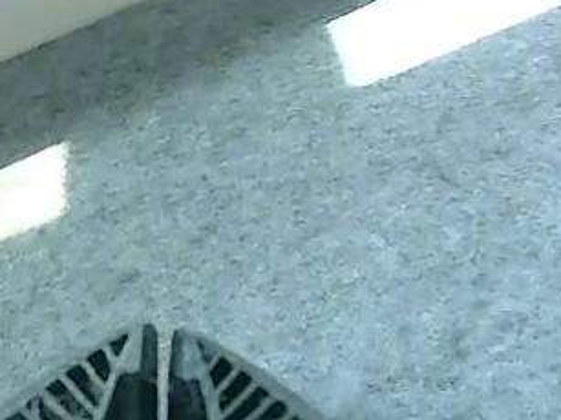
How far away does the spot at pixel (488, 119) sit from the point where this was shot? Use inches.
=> 12.8 in
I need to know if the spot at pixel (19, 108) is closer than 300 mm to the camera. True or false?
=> false
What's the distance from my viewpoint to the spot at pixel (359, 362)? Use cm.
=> 25.2 cm
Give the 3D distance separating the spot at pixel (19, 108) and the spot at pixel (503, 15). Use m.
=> 0.236 m
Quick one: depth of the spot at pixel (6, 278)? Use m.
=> 0.312 m
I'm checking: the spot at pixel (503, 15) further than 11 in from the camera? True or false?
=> true
